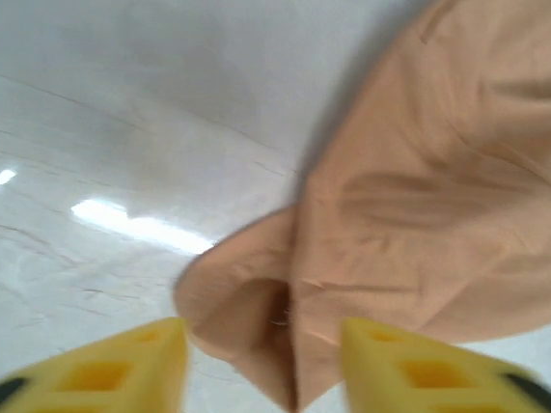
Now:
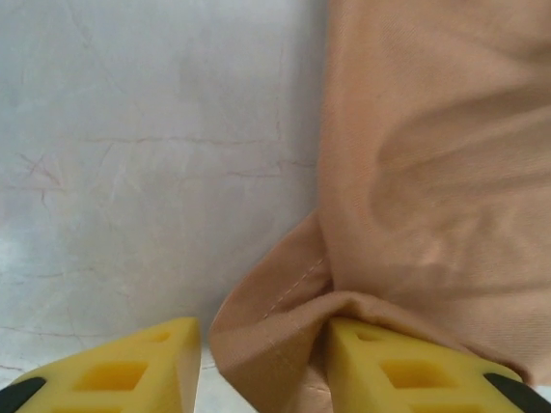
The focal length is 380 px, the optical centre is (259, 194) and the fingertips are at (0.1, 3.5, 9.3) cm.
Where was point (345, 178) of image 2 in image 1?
[322, 192]
